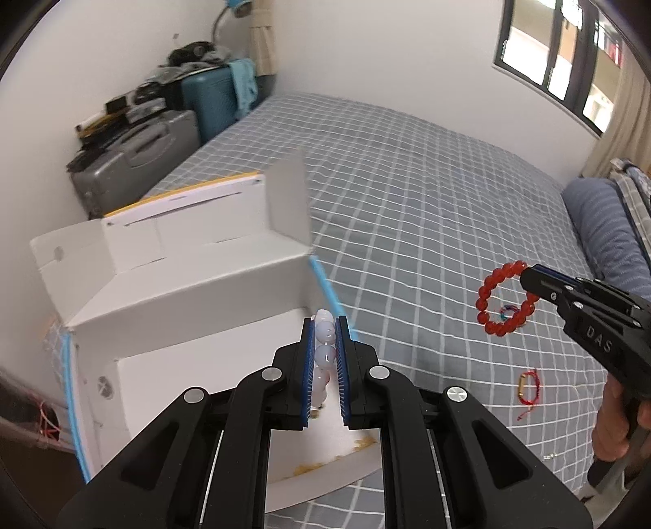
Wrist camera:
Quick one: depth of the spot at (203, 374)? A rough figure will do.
About 30 centimetres
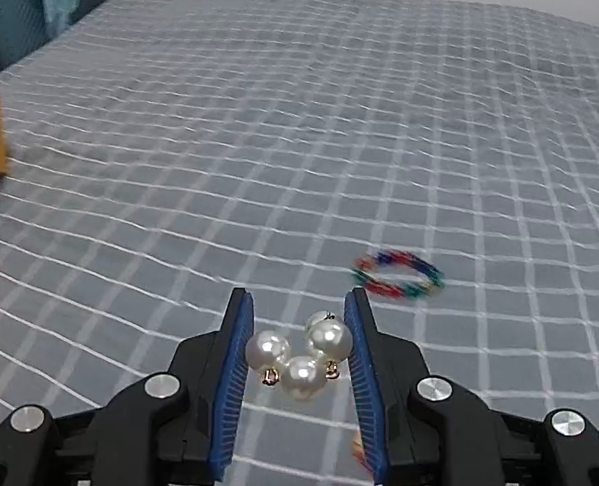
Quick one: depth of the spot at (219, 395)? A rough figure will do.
About 8 centimetres
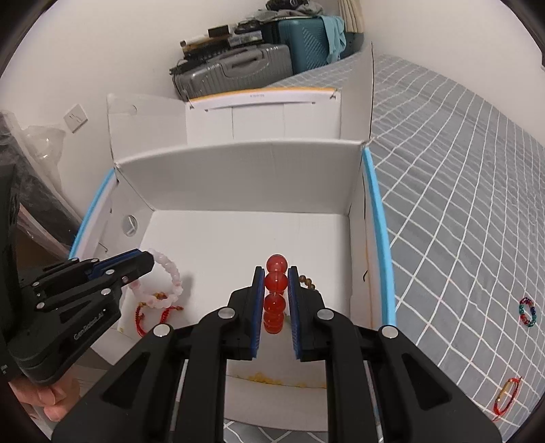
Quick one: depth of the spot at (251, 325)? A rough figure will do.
About 7 centimetres
